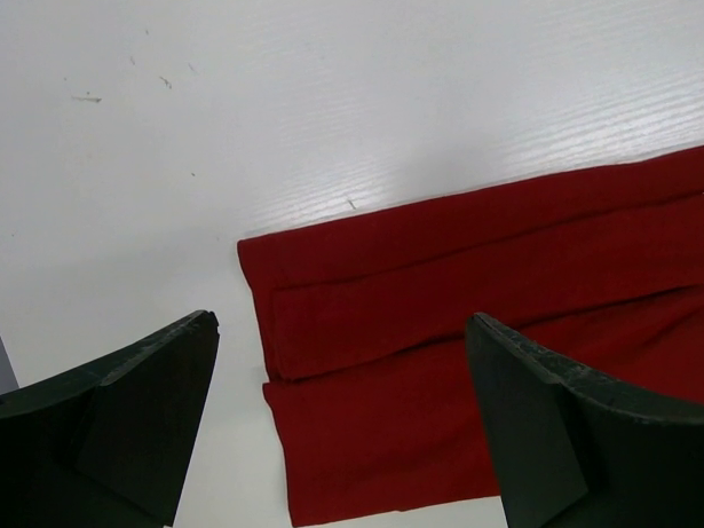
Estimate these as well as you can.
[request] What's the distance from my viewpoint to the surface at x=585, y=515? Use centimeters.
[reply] Estimated at 7.4 cm.
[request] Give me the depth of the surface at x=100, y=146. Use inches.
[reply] Maybe 11.9 in.
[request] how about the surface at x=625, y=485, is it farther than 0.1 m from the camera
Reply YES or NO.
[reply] NO
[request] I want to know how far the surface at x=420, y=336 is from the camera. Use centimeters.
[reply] Approximately 28.5 cm.
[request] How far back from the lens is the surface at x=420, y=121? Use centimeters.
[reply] The depth is 27.5 cm.
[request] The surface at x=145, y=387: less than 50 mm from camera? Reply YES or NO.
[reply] NO
